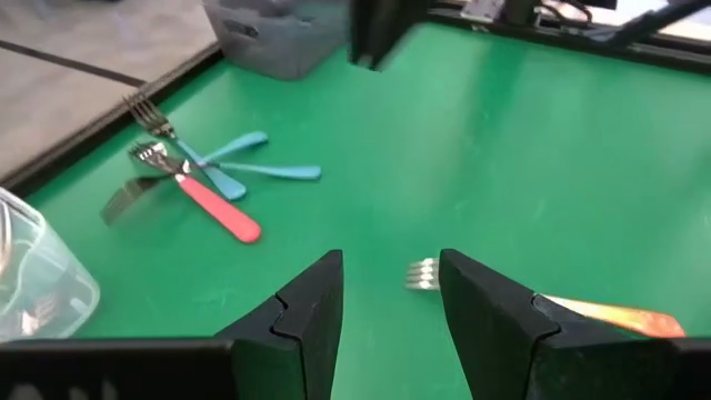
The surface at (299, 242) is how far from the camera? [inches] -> 12.1
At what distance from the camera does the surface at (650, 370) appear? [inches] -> 1.5
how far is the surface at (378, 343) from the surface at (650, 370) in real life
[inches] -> 9.0
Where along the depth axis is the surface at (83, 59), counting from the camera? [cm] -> 223.1
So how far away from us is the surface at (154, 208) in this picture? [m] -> 0.331
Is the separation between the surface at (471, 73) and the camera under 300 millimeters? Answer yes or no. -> no
